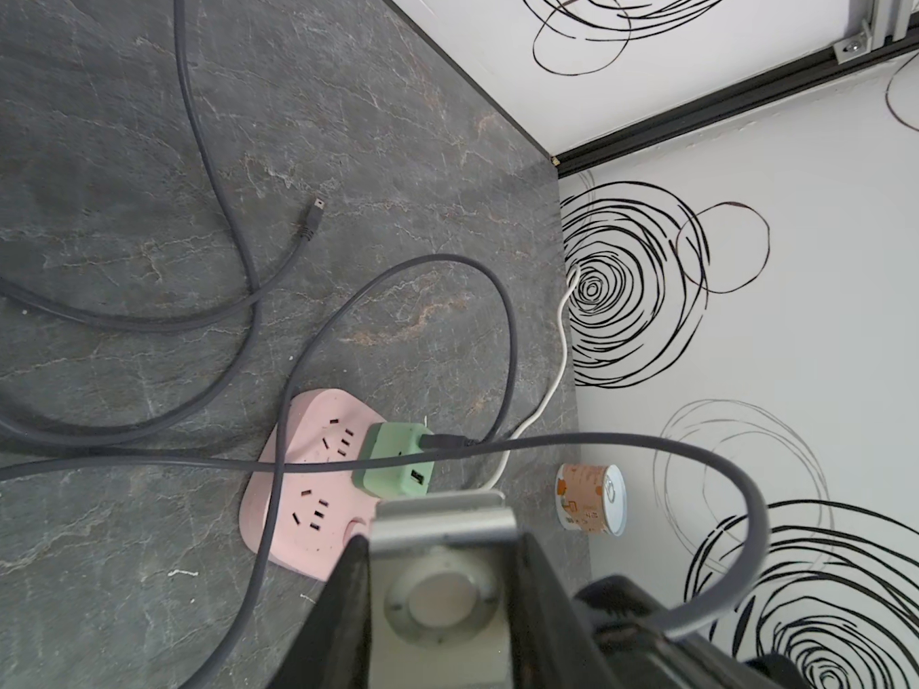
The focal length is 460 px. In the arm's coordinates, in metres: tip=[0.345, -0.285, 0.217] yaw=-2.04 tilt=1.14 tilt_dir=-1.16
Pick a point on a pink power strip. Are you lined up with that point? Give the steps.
Pink power strip: at (307, 538)
Spot straight below the gripper: (444, 550)
Error right in the picture ≈ 0.101 m (measured in the arm's xy plane; from this camera angle, the point appears left of the landing spot)
Error up in the picture ≈ -0.027 m (measured in the arm's xy plane; from this camera angle, the point appears above the landing spot)
Picture right, in the arm's axes = (cos(yaw), sin(yaw)) = (cos(-2.04), sin(-2.04)) = (-0.452, -0.892)
Picture up, in the arm's axes = (-sin(yaw), cos(yaw)) = (0.892, -0.452)
Move = error right × picture right + error up × picture up = 0.101 × (-0.452, -0.892) + (-0.027) × (0.892, -0.452) = (-0.070, -0.078) m
Target = tip + move = (0.345, -0.285) + (-0.070, -0.078) = (0.275, -0.363) m
Length of the move = √((-0.070)² + (-0.078)²) = 0.105 m
Lined up (within 0.02 m)? 0.105 ≥ 0.02, so no
